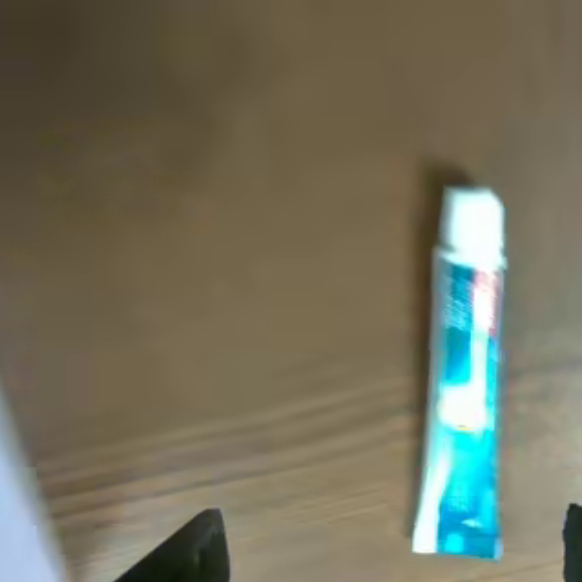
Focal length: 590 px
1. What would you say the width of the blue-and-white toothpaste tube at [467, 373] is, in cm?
approx. 2.5 cm
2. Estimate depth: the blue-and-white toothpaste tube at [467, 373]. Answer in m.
approx. 0.206 m
